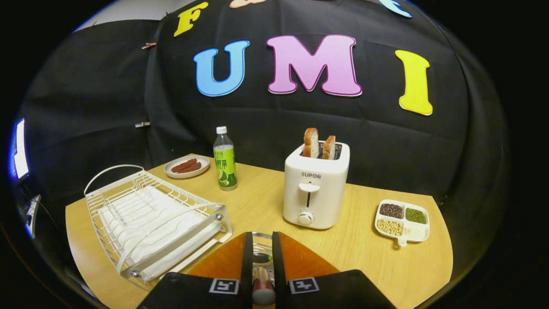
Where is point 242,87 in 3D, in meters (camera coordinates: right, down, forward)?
(-0.130, -0.325, 0.665)

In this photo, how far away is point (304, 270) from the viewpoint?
76mm

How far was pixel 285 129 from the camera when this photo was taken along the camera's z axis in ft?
2.16

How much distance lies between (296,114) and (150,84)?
3.281 feet

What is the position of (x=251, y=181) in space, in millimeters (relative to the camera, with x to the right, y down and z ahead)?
(-76, 102, 567)

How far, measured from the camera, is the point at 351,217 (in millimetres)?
369

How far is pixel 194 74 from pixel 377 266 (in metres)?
1.08

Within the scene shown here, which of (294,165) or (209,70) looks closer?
(294,165)

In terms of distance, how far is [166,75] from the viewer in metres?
0.82

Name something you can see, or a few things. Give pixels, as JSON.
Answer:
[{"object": "plate", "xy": [262, 243]}, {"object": "spoon", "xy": [263, 285]}]

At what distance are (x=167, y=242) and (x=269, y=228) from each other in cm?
22.7

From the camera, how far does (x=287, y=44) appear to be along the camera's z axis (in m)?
0.54

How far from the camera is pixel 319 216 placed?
313mm

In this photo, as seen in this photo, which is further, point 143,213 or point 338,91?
point 338,91

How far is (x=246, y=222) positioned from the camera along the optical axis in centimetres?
36.6

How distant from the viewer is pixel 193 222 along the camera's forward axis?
1.079 ft

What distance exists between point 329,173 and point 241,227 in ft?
0.76

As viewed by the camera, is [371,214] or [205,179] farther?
[205,179]
